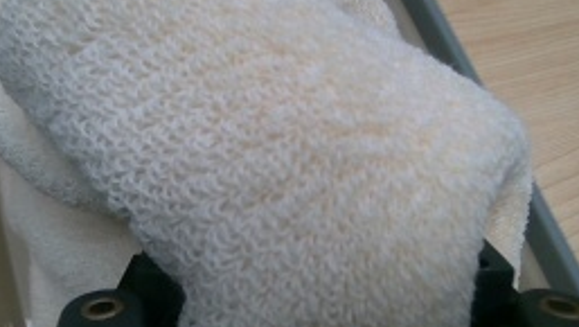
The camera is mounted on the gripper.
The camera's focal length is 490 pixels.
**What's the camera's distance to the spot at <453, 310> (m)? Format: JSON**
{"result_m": 0.067}

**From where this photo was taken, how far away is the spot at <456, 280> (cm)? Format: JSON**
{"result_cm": 6.7}

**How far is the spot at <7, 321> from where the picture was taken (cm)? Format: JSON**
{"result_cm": 18.8}

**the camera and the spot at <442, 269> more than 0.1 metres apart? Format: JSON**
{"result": false}

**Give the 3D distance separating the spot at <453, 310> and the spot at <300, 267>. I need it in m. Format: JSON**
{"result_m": 0.022}

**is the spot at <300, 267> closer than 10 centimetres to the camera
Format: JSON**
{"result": true}

